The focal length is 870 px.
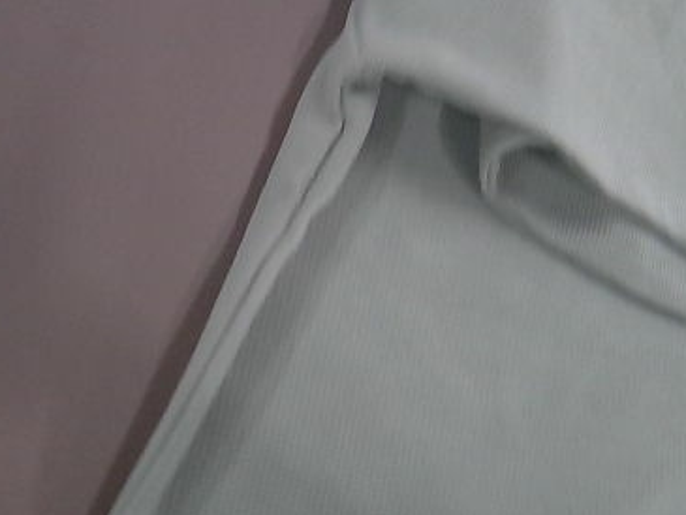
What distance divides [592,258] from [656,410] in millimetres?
65

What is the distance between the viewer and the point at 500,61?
0.354 m

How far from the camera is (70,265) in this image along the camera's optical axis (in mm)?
281

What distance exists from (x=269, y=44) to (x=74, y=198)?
9.3cm

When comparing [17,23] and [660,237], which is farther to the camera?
[660,237]

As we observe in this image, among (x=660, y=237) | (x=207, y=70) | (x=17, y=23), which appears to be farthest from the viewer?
(x=660, y=237)

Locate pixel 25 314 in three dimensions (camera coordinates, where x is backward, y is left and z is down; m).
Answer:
(-0.273, 0.101, 0.018)

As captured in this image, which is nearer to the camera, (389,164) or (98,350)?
(98,350)

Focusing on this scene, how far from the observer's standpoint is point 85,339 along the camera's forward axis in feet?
0.910

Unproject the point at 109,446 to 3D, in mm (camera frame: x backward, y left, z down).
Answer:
(-272, 74, 60)

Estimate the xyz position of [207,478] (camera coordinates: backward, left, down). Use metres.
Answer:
(-0.281, 0.044, 0.072)

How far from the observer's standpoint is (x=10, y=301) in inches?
10.73

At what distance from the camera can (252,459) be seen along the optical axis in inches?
11.30

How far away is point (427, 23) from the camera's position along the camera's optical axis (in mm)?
348

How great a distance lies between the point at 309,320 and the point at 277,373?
22mm

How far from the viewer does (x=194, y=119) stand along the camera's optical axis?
1.007 ft

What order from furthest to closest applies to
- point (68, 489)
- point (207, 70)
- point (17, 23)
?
point (207, 70) → point (17, 23) → point (68, 489)

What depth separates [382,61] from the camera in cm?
33.8

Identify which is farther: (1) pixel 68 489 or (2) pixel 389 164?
(2) pixel 389 164

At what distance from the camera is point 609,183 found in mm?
360

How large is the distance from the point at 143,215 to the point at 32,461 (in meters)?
0.087

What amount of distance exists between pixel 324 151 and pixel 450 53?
69 mm
